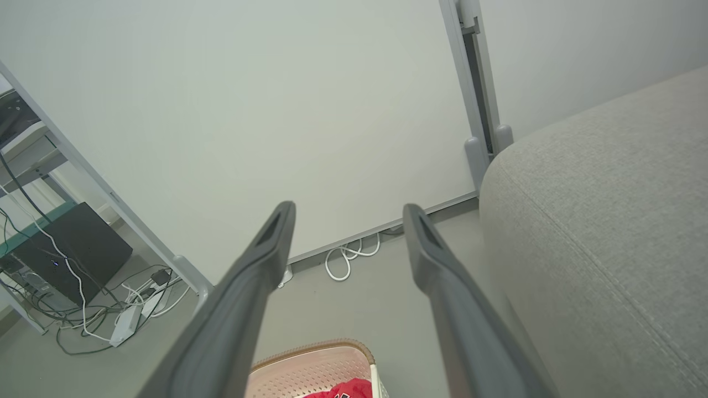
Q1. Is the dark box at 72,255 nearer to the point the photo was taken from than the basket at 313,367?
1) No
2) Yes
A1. 1) No

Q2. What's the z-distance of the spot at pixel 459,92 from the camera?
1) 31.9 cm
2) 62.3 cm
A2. 2) 62.3 cm

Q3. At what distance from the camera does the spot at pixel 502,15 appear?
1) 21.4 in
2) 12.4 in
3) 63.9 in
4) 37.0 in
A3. 1) 21.4 in

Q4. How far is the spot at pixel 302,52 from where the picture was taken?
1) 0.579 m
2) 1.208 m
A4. 1) 0.579 m

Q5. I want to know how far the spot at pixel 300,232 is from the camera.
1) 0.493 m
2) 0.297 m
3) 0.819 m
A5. 3) 0.819 m

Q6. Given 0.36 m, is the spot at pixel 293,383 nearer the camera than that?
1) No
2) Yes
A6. 1) No

